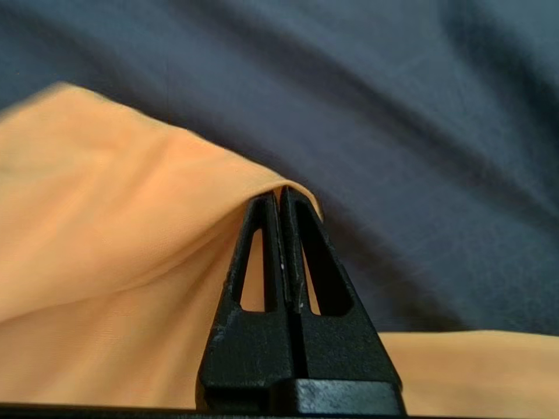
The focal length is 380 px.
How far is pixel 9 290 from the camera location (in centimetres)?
13.2

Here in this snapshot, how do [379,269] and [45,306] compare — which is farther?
[379,269]

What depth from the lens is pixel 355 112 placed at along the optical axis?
0.189 meters

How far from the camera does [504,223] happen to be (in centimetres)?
18.1

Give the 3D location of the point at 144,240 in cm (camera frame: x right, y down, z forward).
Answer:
(-5.1, 1.1, 13.8)

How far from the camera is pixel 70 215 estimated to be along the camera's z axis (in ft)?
0.470

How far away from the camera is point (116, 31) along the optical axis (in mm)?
186

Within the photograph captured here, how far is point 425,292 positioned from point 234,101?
12.4 cm

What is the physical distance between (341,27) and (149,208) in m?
0.130

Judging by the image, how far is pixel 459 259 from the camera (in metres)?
0.176

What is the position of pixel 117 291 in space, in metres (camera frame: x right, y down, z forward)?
(-0.062, 0.031, 0.140)

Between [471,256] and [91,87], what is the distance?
19.7 centimetres

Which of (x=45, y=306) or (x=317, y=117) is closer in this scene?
(x=45, y=306)

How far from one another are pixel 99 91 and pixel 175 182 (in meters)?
0.076

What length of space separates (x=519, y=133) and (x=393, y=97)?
2.44 inches

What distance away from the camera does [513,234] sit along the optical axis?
7.08 inches

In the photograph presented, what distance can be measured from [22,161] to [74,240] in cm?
4.9

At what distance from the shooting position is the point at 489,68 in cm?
19.7

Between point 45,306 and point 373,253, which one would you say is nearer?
point 45,306

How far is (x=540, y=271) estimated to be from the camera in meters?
0.176

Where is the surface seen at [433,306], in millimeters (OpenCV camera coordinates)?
(66, 42, 169)
